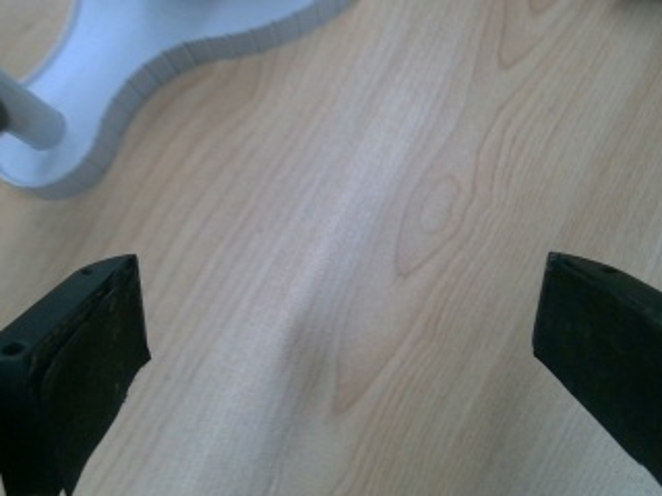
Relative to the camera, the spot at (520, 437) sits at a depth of 159 mm.
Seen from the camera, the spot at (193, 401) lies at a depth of 171 mm.
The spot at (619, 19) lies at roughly 191 mm from the camera.
